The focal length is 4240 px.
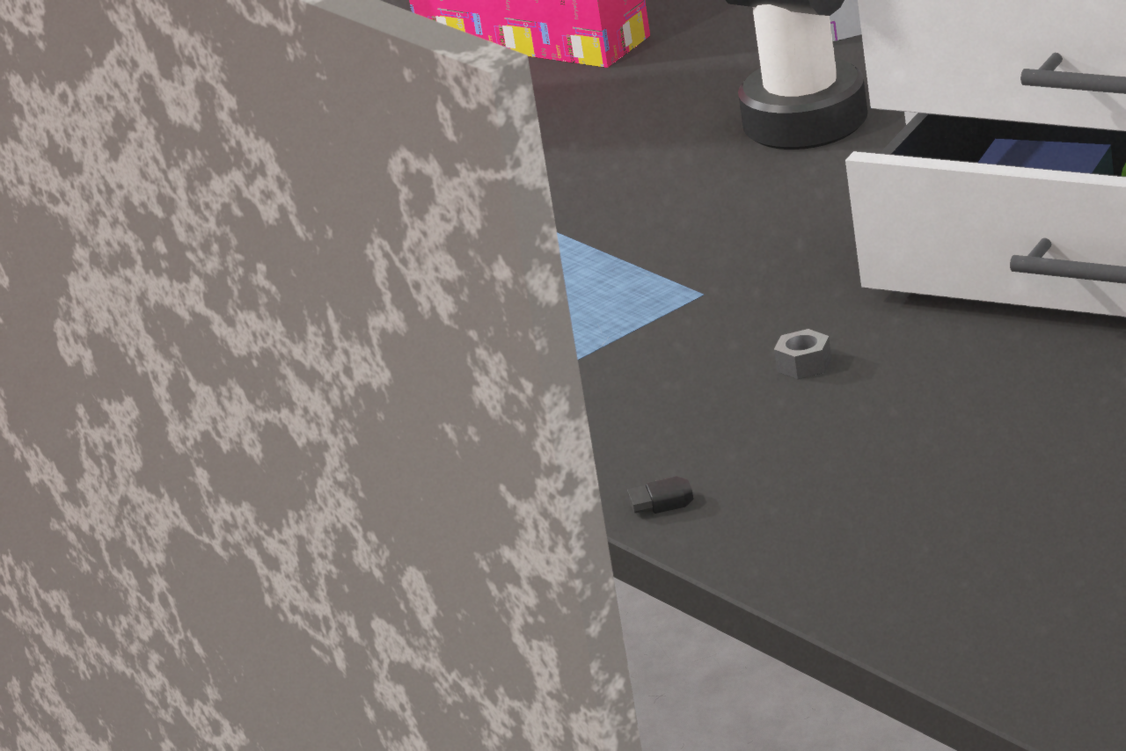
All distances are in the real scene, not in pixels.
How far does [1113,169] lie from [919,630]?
0.547 metres

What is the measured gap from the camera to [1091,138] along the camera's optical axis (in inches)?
113.28

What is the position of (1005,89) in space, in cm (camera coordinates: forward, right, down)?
(272.8, 28.5, -18.4)

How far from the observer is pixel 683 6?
129.55 inches

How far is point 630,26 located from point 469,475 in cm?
136.5

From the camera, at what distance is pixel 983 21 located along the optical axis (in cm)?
271.1

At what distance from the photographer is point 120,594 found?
2.250 m

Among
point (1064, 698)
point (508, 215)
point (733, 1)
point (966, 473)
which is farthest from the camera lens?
point (733, 1)

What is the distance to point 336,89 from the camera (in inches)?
72.89

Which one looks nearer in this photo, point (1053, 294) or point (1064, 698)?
point (1064, 698)

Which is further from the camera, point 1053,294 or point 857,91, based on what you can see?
point 857,91

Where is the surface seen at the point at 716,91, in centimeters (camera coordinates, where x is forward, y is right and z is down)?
(314.2, 11.4, -21.0)

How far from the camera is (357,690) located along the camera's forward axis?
81.69 inches

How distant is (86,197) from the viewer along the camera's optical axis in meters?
2.089

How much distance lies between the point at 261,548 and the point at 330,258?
0.748ft

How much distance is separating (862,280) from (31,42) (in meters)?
0.870

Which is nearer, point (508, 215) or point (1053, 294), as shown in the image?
point (508, 215)

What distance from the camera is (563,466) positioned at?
72.32 inches

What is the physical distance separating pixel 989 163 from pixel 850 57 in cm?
34.8

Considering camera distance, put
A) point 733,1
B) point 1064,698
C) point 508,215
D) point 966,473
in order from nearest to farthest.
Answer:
point 508,215, point 1064,698, point 966,473, point 733,1

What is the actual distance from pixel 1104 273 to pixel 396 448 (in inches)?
33.01

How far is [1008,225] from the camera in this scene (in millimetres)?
2724

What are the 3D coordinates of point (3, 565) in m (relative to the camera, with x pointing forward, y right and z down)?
(2.358, -0.311, 0.105)
